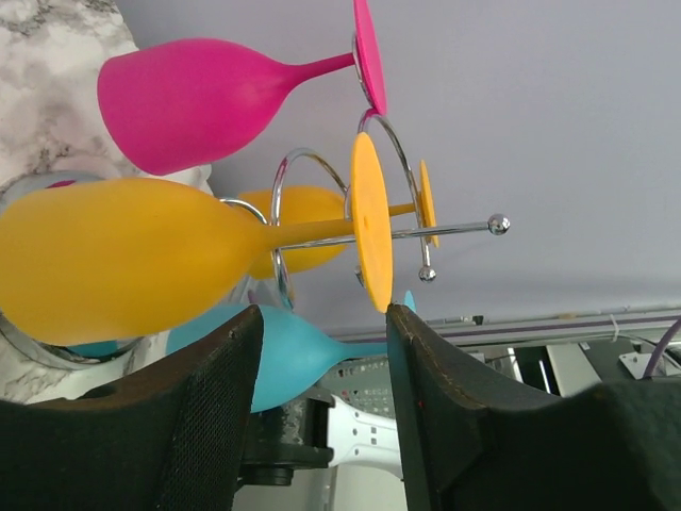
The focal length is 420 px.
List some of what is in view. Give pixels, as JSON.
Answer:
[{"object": "yellow glass", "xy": [118, 270]}]

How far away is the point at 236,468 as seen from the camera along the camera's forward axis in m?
0.107

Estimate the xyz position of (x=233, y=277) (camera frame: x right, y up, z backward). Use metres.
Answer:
(-0.051, -0.007, -0.191)

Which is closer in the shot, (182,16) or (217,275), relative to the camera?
(217,275)

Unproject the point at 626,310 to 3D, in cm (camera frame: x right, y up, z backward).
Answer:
(44.1, -7.7, -64.6)

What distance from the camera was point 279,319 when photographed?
293 millimetres

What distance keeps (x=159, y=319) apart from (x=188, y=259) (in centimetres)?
3.7

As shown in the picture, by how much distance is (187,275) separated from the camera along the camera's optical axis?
17.7 cm

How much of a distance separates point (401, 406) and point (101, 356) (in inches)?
11.05

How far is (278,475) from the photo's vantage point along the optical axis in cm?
33.3

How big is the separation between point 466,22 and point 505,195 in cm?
21.5

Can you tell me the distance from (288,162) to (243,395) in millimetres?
180

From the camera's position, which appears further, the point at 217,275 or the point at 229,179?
the point at 229,179

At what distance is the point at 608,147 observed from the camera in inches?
18.86

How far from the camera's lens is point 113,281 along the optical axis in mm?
174

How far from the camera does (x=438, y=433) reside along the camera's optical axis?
0.071 m

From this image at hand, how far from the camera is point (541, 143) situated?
0.485m

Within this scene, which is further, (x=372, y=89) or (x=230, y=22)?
(x=230, y=22)
